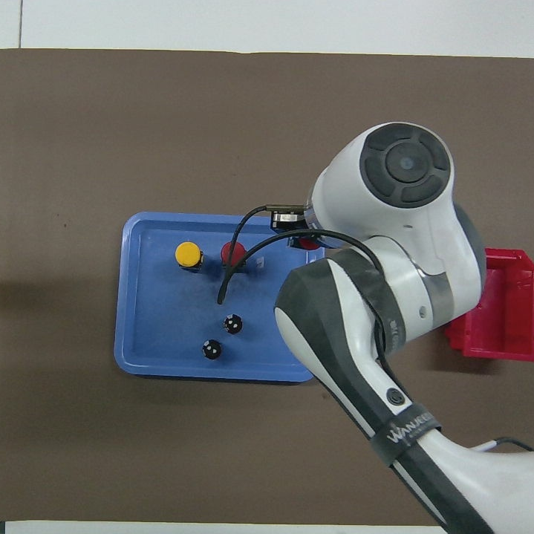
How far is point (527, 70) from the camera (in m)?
0.89
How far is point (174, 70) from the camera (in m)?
0.89
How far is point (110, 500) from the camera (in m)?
0.81
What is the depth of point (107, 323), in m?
0.85
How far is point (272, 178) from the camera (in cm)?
88.0
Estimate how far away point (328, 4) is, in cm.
91.5
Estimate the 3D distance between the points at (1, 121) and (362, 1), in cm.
67.3
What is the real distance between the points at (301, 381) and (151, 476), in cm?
28.5
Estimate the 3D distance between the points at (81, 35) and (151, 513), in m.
0.82
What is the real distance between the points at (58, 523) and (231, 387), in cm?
34.9
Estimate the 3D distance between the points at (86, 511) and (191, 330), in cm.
33.0
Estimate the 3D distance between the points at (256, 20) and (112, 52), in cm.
26.2
